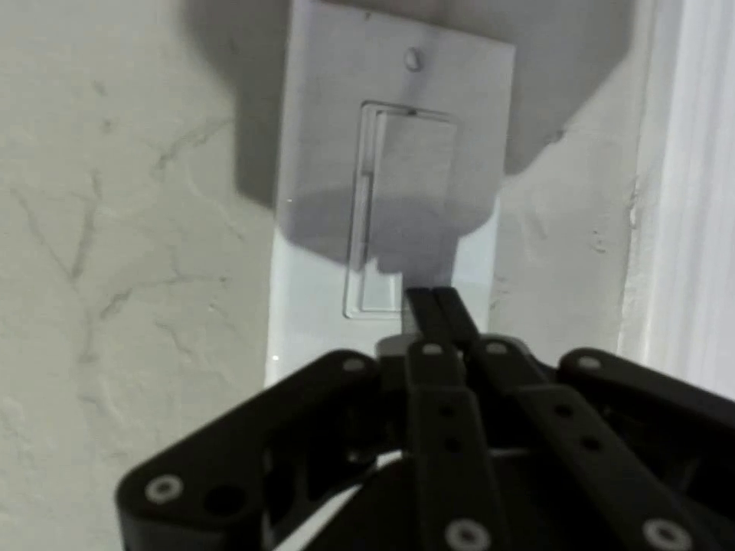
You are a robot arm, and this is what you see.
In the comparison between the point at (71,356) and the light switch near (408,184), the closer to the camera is the point at (71,356).
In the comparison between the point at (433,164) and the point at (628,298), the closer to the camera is the point at (433,164).
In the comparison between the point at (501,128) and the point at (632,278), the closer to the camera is the point at (501,128).
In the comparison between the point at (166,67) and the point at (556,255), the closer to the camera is the point at (166,67).
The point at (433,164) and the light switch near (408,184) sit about 12 millimetres from each other.
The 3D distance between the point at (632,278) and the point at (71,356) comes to 208 millimetres.
